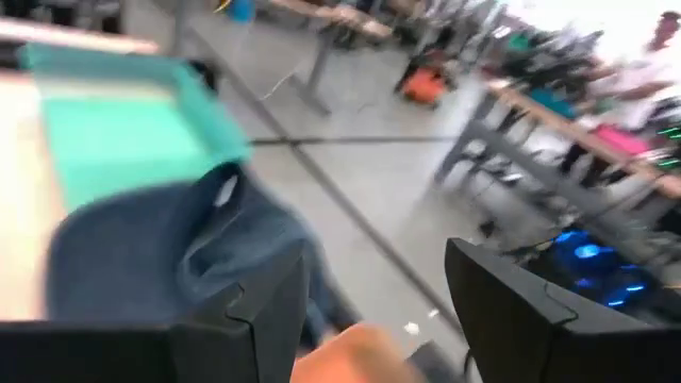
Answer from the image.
TCP to the grey cloth at (133, 272) along tool axis (m): 0.149
lateral correction for the grey cloth at (133, 272) (m): left 0.186
